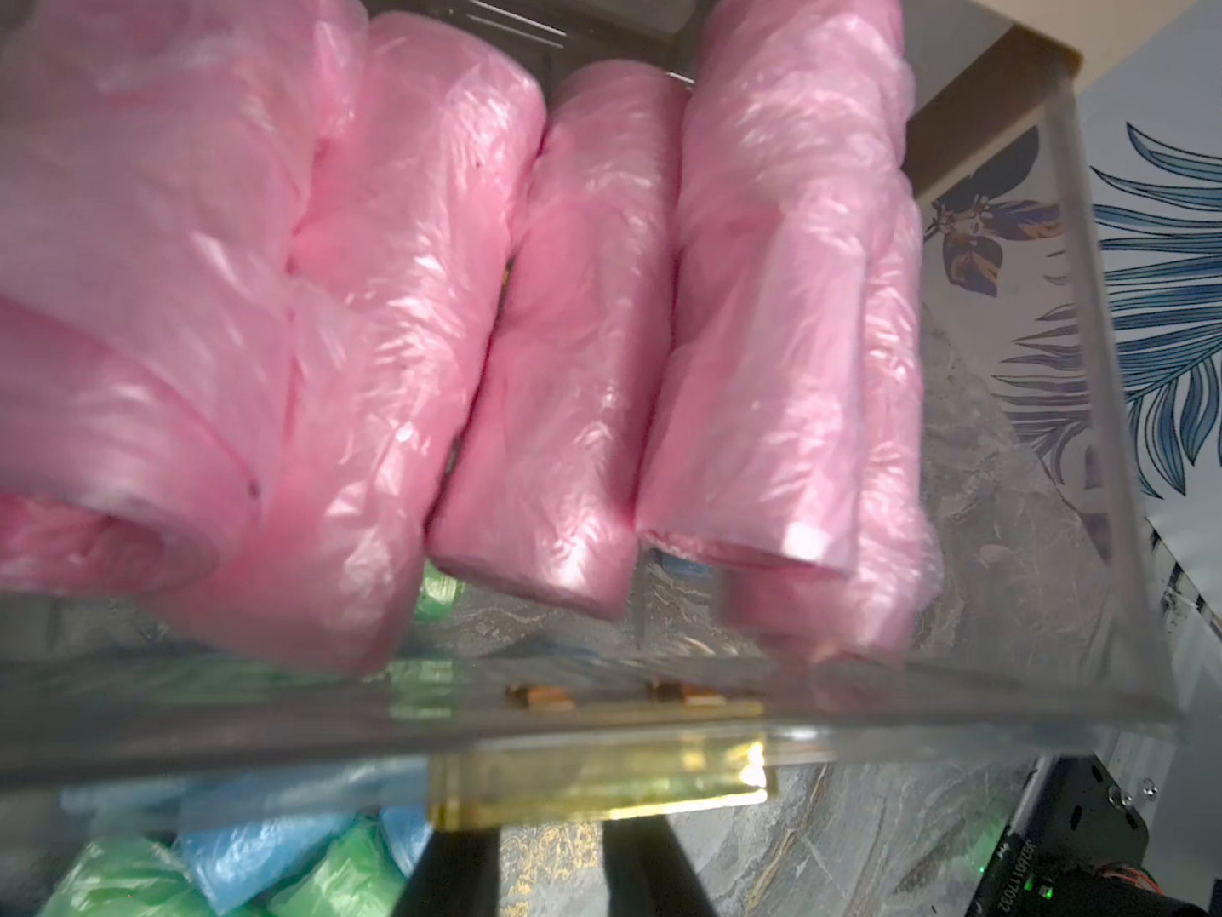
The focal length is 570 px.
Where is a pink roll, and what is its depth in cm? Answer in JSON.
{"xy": [530, 530], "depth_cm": 9.5}
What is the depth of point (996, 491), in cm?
41.3
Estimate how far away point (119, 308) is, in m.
0.062
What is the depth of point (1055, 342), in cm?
44.9
